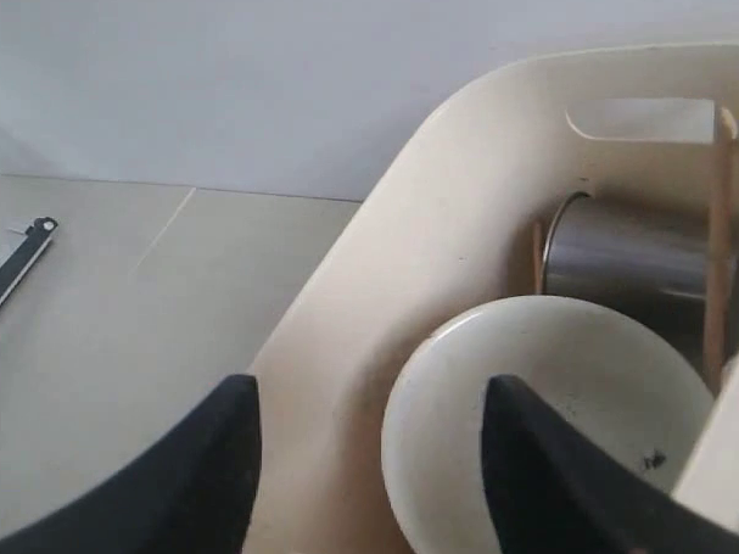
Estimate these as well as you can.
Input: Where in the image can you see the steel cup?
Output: (627, 258)
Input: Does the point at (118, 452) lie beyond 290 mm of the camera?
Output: Yes.
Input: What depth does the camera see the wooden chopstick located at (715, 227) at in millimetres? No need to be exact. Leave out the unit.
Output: 270
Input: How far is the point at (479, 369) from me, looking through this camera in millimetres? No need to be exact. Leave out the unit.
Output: 280
